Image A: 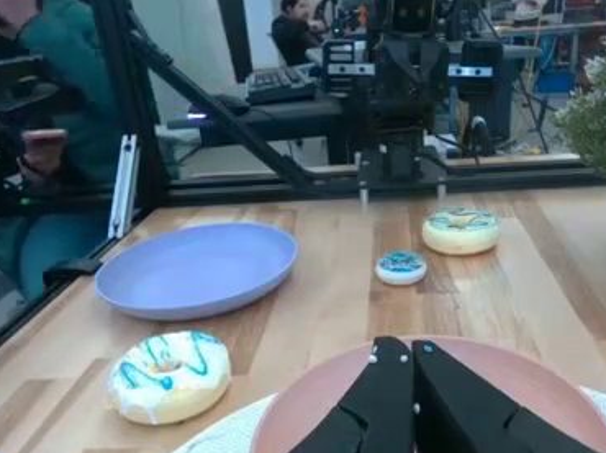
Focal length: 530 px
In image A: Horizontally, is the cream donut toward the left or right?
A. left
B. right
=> A.
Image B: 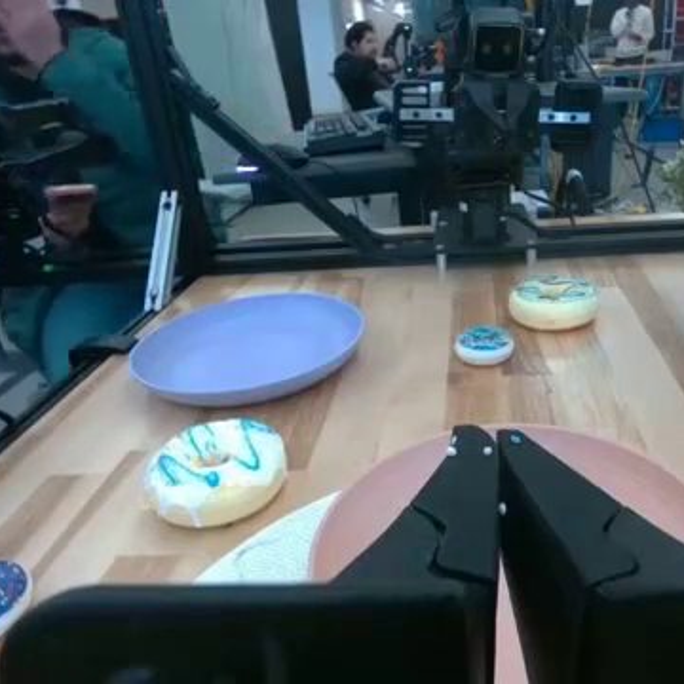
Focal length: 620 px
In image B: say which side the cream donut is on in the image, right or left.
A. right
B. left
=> B.
